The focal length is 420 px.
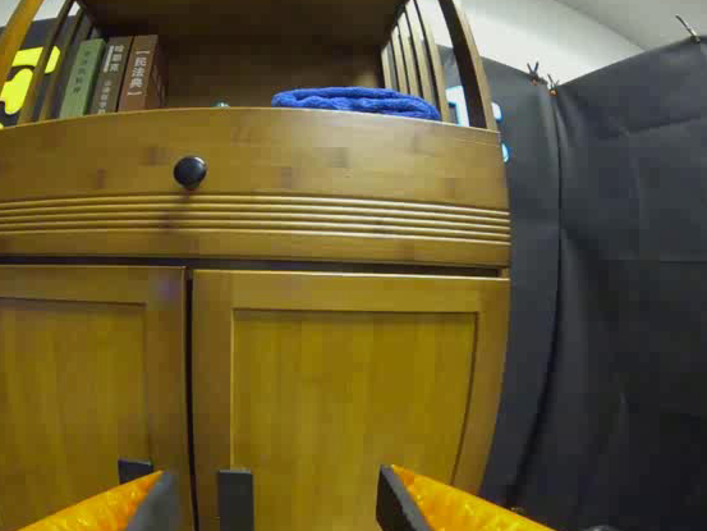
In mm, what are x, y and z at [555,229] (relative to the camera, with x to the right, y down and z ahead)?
(583, -121, 1072)

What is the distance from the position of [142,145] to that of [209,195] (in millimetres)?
82

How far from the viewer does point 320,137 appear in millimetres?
331

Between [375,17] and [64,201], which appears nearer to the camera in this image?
[64,201]

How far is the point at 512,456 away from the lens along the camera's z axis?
3.302 ft

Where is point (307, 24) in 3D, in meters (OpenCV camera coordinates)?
(-0.063, -0.541, 0.681)

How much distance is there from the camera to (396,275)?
32.3 cm

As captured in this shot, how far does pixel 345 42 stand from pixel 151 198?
2.200 ft

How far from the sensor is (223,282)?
29.6 centimetres

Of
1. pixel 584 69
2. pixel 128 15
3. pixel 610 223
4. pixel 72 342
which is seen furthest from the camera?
pixel 584 69

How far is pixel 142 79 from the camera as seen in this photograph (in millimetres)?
531

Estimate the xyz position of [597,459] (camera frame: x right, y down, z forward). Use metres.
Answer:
(0.623, 0.501, 0.760)

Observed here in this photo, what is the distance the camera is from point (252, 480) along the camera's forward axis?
0.862 ft

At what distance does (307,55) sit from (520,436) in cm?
121.2

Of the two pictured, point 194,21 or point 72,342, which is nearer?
point 72,342

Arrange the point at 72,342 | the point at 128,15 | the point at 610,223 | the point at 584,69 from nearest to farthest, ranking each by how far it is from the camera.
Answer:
the point at 72,342, the point at 128,15, the point at 610,223, the point at 584,69

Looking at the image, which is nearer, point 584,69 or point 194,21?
point 194,21

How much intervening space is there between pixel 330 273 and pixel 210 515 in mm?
258

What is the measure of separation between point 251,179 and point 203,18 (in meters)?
0.59

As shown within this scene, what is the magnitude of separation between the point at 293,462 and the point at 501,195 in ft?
1.05

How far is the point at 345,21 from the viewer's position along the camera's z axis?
0.67m

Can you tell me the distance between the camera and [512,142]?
1.21 metres

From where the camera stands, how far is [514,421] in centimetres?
104.4
